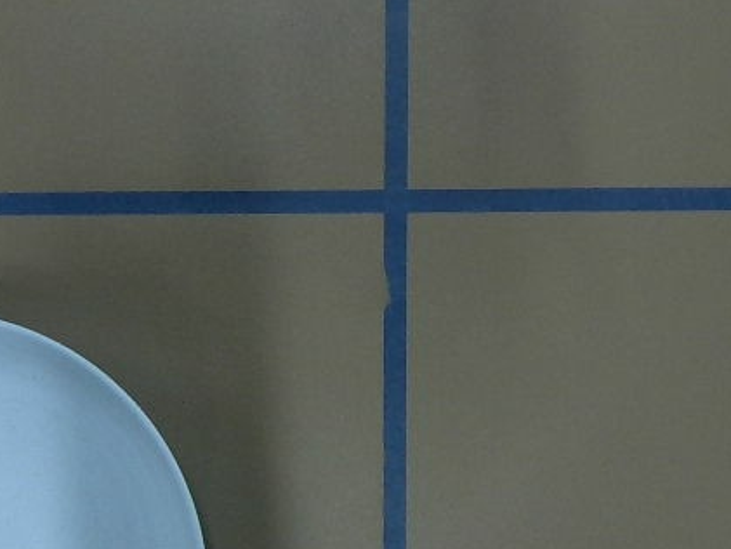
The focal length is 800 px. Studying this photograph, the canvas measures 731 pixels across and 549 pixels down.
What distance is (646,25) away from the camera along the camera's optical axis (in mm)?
356

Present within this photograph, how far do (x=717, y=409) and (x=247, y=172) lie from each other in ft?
0.75

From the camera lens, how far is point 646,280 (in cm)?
35.5

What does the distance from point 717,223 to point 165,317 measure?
24.4 centimetres

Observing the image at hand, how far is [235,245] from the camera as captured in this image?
0.35m

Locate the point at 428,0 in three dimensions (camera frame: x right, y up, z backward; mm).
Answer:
(27, 119, -354)

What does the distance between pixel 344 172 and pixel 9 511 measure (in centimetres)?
21.1

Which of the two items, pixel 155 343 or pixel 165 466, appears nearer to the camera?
pixel 165 466

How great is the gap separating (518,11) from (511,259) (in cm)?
10.8

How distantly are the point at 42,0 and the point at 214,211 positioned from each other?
120 mm

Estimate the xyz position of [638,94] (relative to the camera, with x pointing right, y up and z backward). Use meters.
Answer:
(0.118, 0.078, -0.356)

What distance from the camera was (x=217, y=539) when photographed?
352mm

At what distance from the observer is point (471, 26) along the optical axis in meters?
0.35

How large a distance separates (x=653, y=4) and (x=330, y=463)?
0.800 ft

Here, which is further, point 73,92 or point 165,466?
point 73,92

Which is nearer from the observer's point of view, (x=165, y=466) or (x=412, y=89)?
(x=165, y=466)

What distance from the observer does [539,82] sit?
35.5 centimetres

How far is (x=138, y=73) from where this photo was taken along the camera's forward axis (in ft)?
1.15

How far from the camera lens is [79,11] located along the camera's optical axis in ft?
1.15

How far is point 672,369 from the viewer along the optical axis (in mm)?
355

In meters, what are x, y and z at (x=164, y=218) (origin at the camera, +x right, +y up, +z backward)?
(-0.089, 0.025, -0.351)
